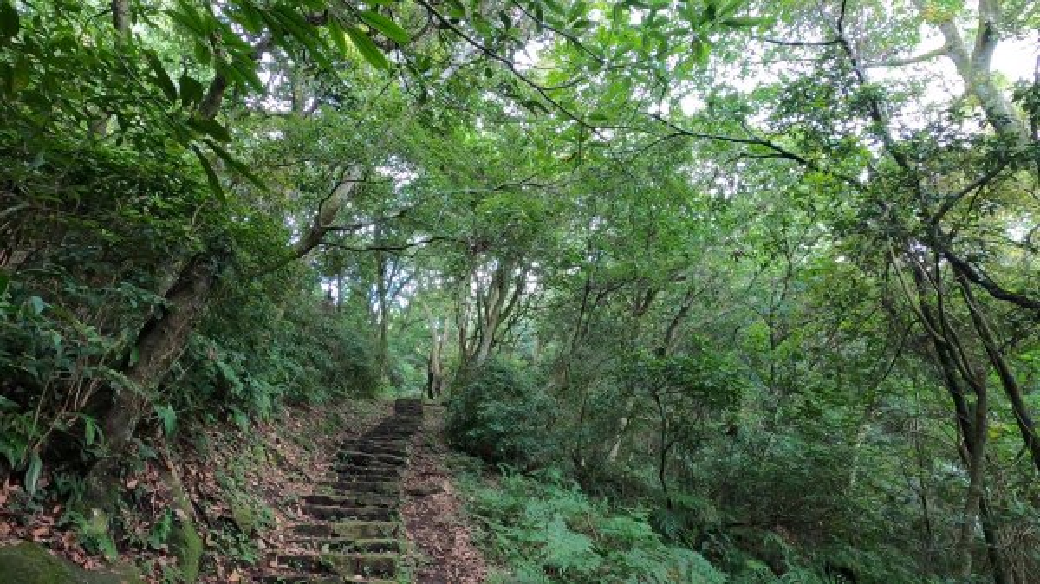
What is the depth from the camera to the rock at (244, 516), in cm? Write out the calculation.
Edge pixels: (240, 502), (246, 534)
Actual size across the view ≈ 29.4 cm
Size in pixels = √((246 − 240)² + (534 − 502)²) = 33 px
Focal length ≈ 560 px
Depth = focal length × actual size / size in pixels = 560 × 29.4 / 33 = 498.9 cm
